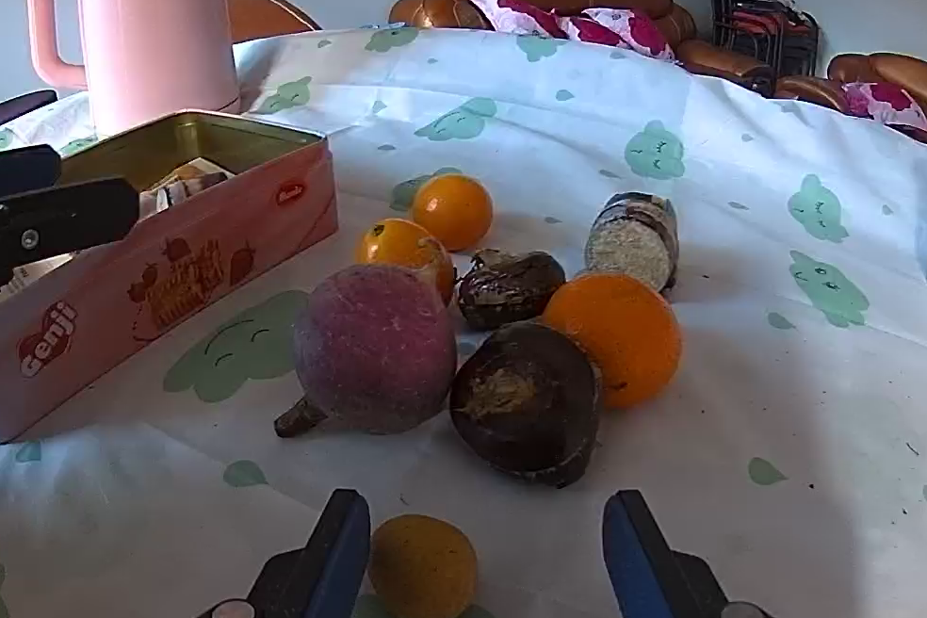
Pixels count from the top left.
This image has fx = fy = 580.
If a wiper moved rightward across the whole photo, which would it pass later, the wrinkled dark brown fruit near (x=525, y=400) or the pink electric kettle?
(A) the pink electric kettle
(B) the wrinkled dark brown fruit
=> B
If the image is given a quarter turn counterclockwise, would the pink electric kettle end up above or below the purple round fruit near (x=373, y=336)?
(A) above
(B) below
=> B
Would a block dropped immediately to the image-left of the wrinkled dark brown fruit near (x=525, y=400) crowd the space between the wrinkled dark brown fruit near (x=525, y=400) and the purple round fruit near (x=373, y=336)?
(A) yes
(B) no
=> A
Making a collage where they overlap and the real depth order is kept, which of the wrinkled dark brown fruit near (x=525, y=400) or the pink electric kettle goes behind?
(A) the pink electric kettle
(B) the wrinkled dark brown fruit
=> A
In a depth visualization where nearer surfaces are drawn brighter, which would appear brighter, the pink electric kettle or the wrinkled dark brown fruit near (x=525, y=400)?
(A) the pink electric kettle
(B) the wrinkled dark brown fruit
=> B
